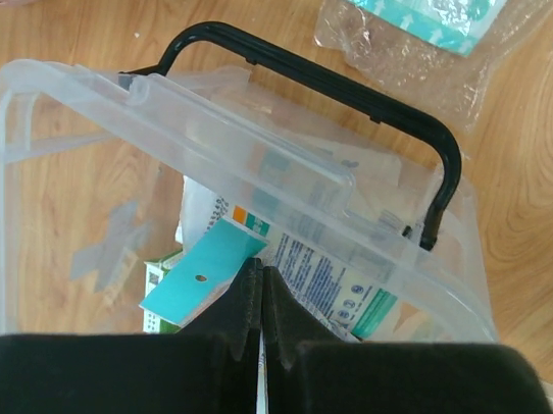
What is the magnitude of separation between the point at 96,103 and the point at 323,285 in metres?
0.117

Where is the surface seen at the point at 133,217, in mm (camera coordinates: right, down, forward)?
(-78, 6, 213)

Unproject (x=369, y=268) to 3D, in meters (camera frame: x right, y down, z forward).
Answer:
(0.021, 0.014, 0.090)

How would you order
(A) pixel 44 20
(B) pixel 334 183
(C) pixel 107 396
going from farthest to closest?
(A) pixel 44 20, (B) pixel 334 183, (C) pixel 107 396

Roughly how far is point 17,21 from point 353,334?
0.300 metres

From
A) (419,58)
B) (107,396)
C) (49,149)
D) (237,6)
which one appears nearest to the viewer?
(107,396)

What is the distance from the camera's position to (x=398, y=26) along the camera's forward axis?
18.0 cm

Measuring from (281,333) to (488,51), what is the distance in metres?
0.155

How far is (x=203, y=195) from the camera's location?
188mm

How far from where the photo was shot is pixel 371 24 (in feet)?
0.605

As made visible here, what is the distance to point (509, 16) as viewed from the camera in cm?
16.4

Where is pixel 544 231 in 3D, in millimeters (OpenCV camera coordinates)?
(122, 11, 183)

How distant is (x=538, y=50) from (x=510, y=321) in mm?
127

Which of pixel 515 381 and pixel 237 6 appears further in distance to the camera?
pixel 237 6

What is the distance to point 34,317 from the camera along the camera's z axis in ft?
0.606

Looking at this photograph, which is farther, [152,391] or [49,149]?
[49,149]

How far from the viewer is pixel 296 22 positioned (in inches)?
7.82

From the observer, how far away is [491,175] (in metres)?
0.184

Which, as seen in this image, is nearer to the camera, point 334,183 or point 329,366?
point 329,366

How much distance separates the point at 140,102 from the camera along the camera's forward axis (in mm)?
104

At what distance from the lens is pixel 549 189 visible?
17.7 cm

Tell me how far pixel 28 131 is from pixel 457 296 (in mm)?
139

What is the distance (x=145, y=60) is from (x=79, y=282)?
136 millimetres
